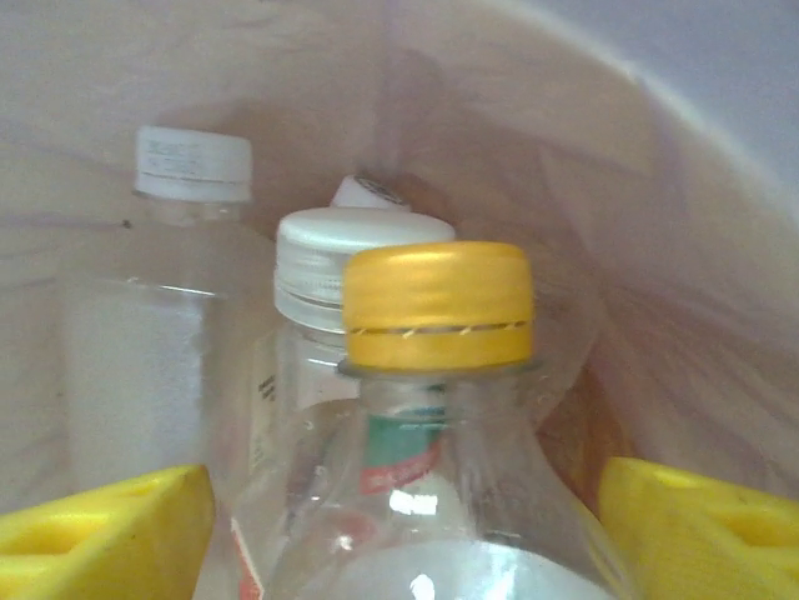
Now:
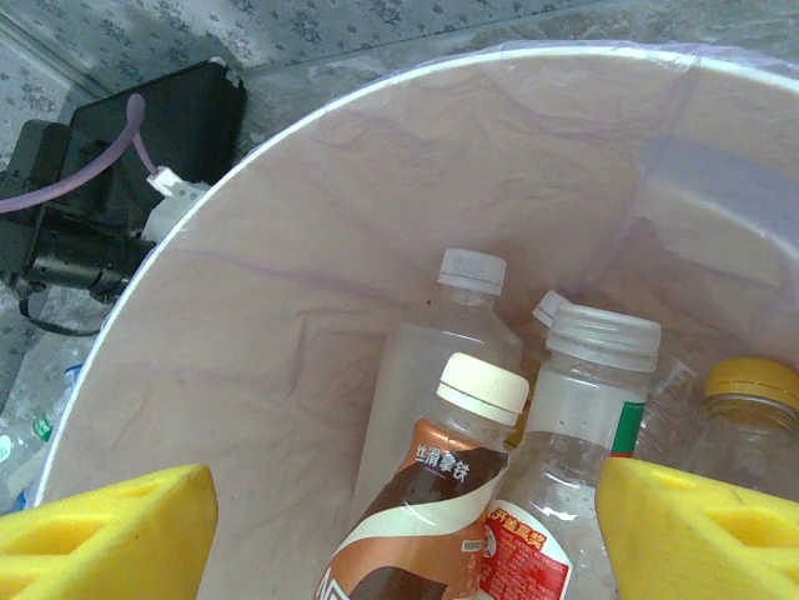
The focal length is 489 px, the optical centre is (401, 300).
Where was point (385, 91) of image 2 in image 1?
out of view
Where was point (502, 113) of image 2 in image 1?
out of view
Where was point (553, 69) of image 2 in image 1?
out of view
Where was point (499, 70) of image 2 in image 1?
out of view
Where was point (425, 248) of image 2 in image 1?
[104, 132]
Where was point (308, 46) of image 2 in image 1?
out of view
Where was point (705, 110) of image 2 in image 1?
out of view
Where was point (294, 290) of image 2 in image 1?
out of view
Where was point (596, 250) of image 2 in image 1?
[380, 115]
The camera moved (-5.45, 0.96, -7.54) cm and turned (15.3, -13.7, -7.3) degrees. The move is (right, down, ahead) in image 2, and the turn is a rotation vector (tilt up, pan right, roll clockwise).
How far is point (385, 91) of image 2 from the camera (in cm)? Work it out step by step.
In image 1: out of view, so can't triangulate
Depth ~ 15.2 cm
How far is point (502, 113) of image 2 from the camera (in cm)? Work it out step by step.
In image 1: out of view, so can't triangulate
Depth ~ 15.4 cm
